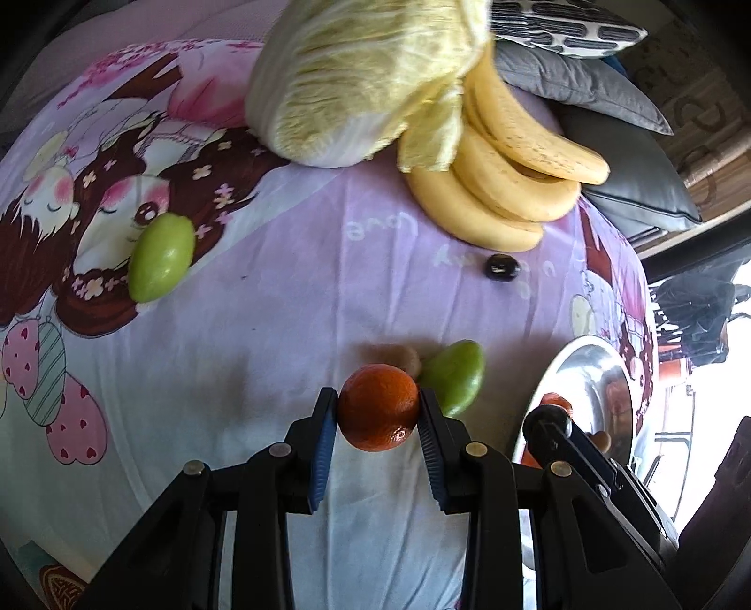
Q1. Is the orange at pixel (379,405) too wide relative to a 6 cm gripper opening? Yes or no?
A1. no

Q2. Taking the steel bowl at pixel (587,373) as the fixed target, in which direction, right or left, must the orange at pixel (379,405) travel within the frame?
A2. right

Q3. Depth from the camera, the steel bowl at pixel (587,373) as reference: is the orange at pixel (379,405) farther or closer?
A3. closer

